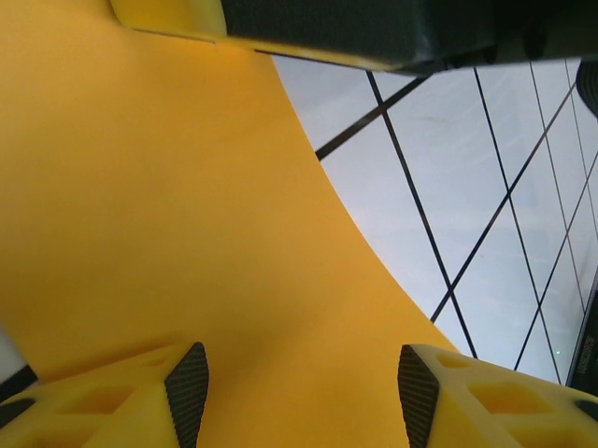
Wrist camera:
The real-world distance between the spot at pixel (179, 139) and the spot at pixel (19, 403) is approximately 0.07 meters.
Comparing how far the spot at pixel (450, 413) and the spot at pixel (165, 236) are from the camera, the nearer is the spot at pixel (450, 413).
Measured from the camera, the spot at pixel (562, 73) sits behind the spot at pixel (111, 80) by 0.25 meters.
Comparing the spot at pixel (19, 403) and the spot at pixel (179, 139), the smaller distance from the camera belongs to the spot at pixel (19, 403).
